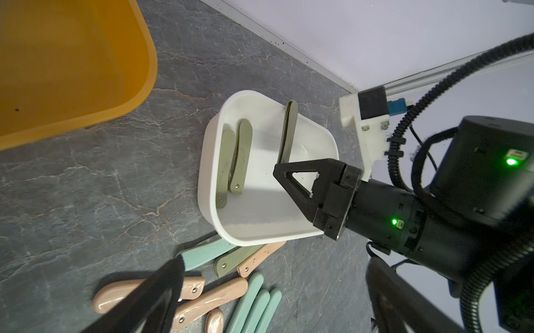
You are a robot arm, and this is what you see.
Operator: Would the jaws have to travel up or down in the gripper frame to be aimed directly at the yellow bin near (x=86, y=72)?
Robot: up
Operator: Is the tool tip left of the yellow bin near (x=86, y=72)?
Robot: no
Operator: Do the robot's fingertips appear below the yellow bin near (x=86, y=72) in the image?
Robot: yes
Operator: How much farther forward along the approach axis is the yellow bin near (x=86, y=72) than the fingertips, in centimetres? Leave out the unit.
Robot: 12.4
